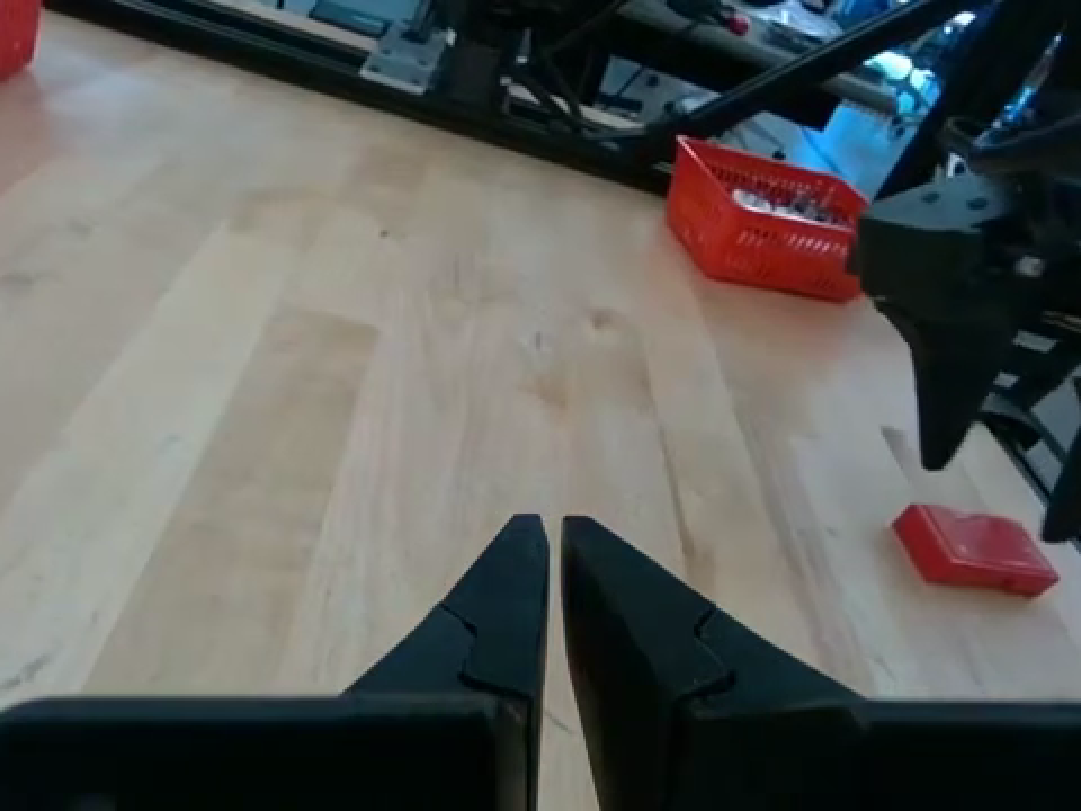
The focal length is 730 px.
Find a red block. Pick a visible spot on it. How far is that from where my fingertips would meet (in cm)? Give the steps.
Where the fingertips would meet: pixel (551, 541), depth ~ 11.0 cm
Red block: pixel (969, 550), depth ~ 31.9 cm
Forward = object depth - fingertip depth = 31.9 - 11.0 = 20.9 cm
Right of the fingertips ~ 20.4 cm
Down from the fingertips ~ 4.1 cm
Straight-line distance = sqrt(forward**2 + right**2 + down**2) = sqrt(20.9**2 + 20.4**2 + 4.1**2) = 29.5 cm
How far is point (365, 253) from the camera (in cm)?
39.3
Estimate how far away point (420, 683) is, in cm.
6.0
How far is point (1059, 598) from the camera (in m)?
0.336
